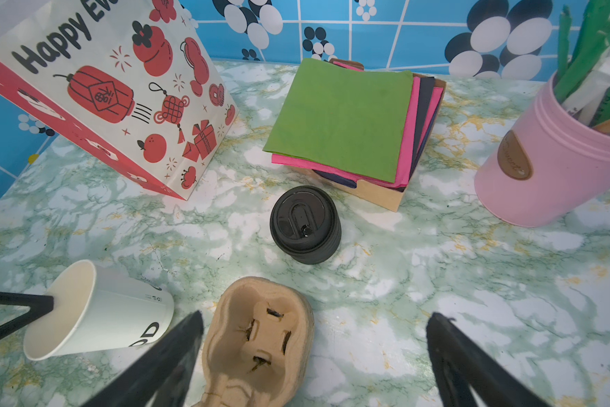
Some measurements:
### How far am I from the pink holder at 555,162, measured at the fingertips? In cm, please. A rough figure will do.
27 centimeters

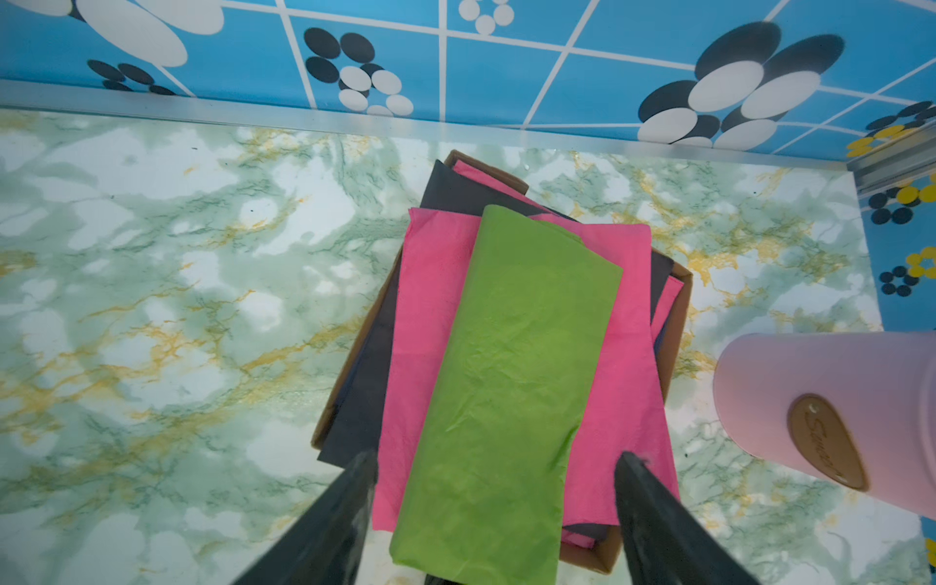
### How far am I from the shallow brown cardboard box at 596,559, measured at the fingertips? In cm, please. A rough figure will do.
18 centimeters

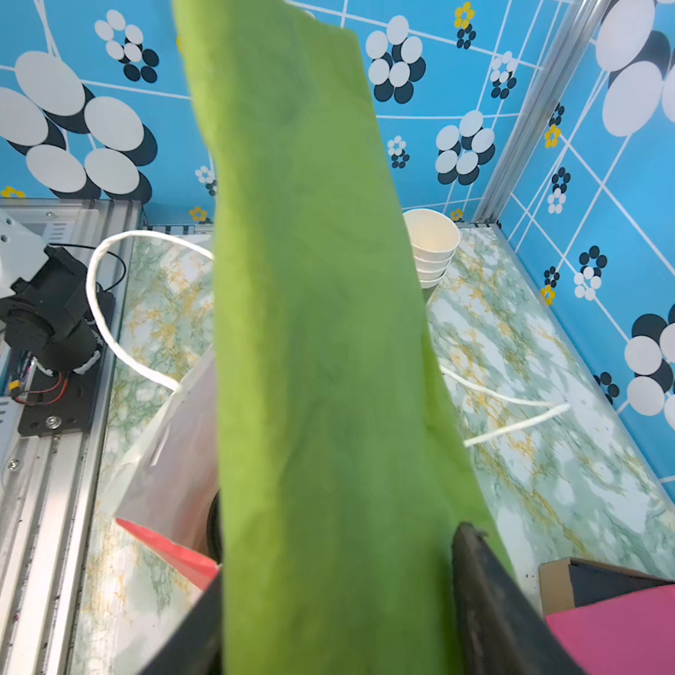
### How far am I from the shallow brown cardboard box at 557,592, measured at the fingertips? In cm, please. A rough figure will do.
42 centimeters

